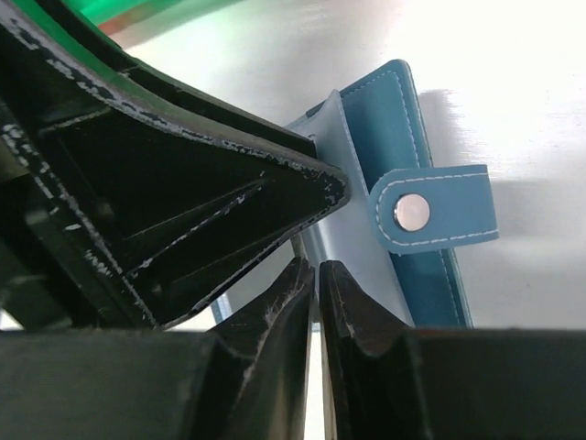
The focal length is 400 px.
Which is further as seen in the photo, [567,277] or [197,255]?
[567,277]

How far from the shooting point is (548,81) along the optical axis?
0.135m

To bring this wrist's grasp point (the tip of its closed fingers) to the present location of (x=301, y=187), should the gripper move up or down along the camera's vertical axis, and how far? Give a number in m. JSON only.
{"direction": "up", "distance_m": 0.028}

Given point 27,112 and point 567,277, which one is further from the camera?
point 567,277

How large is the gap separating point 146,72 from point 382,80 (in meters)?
0.076

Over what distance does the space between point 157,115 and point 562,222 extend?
0.142m

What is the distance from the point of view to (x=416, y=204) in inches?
3.92

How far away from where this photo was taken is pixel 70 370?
0.108 feet

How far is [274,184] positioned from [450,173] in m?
0.052

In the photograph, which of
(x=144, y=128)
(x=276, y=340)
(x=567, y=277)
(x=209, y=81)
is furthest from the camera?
(x=209, y=81)

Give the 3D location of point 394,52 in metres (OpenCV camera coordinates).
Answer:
(0.042, -0.070, 0.161)

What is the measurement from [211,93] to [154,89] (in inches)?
3.36

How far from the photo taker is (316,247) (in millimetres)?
174

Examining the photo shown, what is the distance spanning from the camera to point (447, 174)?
103 millimetres

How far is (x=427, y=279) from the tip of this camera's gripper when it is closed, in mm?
42

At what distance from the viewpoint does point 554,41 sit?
13.2cm

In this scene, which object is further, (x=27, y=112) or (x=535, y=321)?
(x=535, y=321)

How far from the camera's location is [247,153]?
111mm

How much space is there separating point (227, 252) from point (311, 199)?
0.033m

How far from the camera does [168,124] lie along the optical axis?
0.095 meters

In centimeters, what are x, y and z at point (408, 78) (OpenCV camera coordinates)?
(3.7, -4.5, 12.2)

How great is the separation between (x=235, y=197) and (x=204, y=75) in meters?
0.124

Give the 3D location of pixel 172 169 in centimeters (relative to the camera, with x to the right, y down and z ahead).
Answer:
(-3.0, -1.3, 10.2)

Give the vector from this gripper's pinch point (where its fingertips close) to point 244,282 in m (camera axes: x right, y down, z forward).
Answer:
(-0.035, 0.016, 0.068)

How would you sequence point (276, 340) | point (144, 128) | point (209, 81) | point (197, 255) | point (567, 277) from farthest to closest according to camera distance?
point (209, 81), point (567, 277), point (197, 255), point (144, 128), point (276, 340)

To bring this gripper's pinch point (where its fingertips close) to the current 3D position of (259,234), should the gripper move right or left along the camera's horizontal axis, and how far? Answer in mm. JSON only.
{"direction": "left", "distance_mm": 19}

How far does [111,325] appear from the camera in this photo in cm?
11.0
